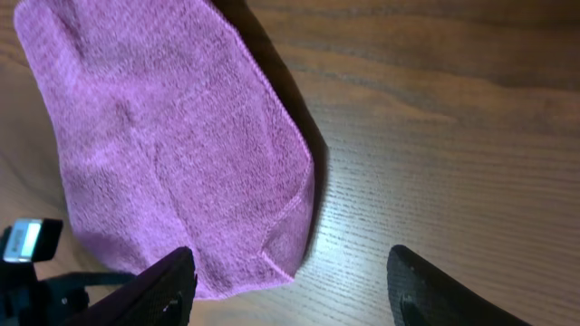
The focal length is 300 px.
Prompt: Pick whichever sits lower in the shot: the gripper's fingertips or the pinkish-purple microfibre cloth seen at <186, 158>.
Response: The gripper's fingertips.

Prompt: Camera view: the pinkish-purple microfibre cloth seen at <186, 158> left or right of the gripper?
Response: Left.

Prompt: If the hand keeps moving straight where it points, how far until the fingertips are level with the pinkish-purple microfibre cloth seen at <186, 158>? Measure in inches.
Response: Approx. 5.7 inches.

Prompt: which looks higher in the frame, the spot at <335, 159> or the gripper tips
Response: The spot at <335, 159>.

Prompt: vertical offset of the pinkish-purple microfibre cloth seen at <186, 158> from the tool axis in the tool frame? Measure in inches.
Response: Down: 1.0 inches.

